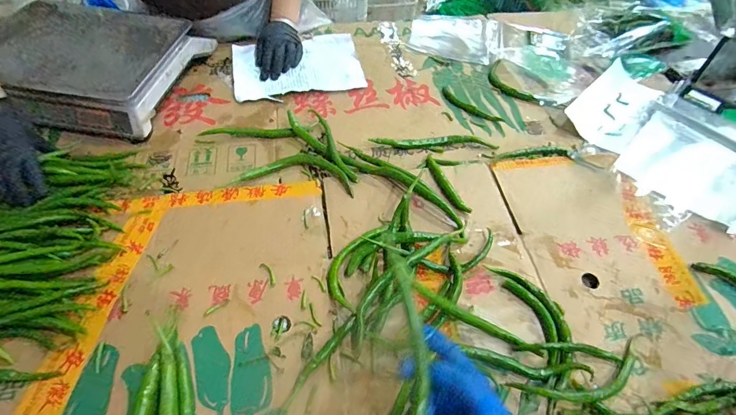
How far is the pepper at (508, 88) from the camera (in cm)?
82.2
